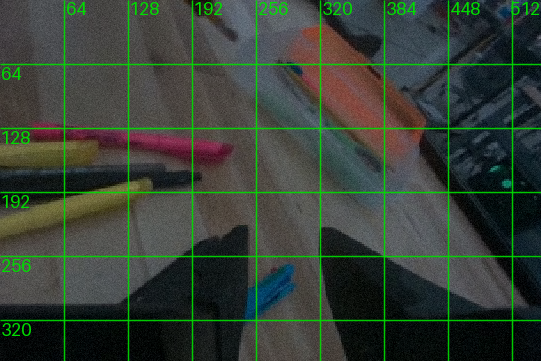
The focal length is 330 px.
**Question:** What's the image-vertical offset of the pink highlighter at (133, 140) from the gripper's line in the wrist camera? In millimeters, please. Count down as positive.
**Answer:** -4

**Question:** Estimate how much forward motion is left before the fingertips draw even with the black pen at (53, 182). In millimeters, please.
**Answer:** 70

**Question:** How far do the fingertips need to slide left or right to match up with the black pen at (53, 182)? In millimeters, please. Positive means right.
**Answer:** -121

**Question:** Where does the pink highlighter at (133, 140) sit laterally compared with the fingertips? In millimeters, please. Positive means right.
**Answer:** -94

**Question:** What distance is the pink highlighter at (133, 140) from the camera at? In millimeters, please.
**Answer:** 222

